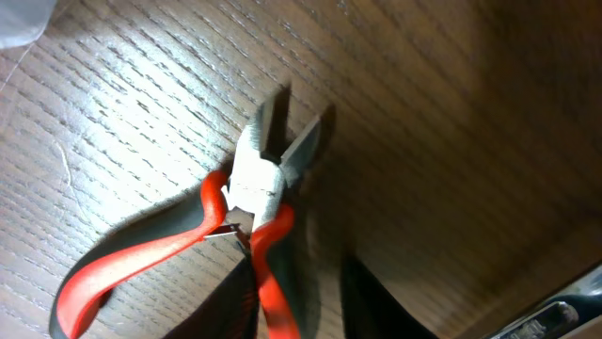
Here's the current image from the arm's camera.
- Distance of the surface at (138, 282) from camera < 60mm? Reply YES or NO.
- NO
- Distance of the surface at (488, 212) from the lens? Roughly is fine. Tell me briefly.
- The depth is 86mm.
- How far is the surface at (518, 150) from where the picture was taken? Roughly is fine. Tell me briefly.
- 78mm or so.
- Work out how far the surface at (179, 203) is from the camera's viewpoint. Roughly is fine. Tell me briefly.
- 88mm.
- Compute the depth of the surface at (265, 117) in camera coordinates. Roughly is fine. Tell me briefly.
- 77mm or so.
